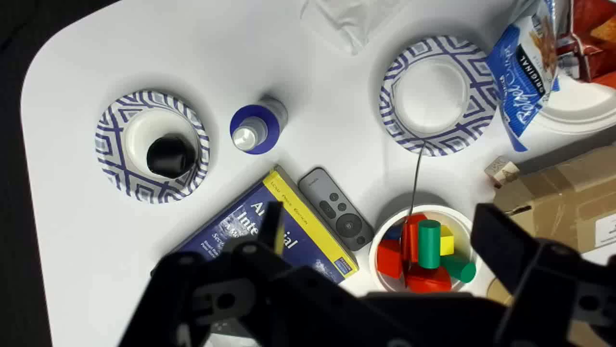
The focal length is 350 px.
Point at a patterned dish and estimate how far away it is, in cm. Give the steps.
Pixel: (445, 52)
Opposite edges: (419, 42), (454, 152)
Span in the image = sqrt((454 - 419)^2 + (152 - 42)^2) = 115 px
Real span ≈ 15.1 cm
Distance = focal length * real span / span in the image = 350 * 15.1 / 115 = 46.0 cm
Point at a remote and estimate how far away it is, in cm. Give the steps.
Pixel: (319, 189)
Opposite edges: (307, 174), (365, 245)
Span in the image = sqrt((365 - 307)^2 + (245 - 174)^2) = 92 px
Real span ≈ 14.0 cm
Distance = focal length * real span / span in the image = 350 * 14.0 / 92 = 53.3 cm
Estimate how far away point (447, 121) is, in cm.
48.8
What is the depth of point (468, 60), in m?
0.45
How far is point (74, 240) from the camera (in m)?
0.55
